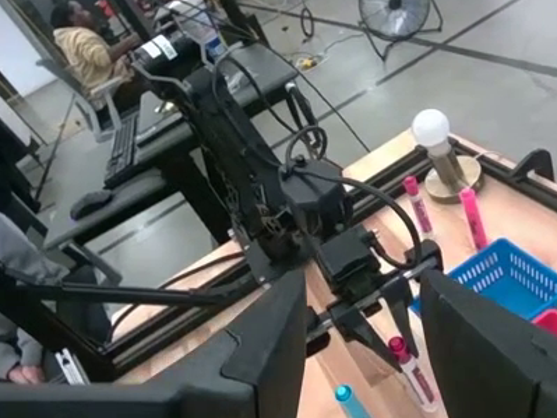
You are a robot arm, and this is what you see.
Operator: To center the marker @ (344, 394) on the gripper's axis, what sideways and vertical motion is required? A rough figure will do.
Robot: 0.01 m to the right, 0.27 m down
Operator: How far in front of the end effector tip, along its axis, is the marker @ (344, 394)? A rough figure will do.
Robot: 0.25 m
